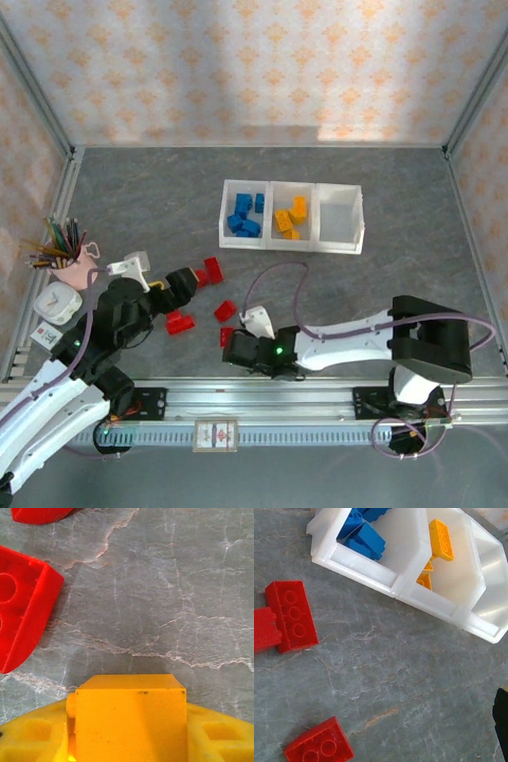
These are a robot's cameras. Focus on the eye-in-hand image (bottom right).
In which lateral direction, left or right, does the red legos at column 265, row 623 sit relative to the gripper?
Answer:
Easy: left.
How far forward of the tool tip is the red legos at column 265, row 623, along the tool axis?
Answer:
The red legos at column 265, row 623: 13.1 cm.
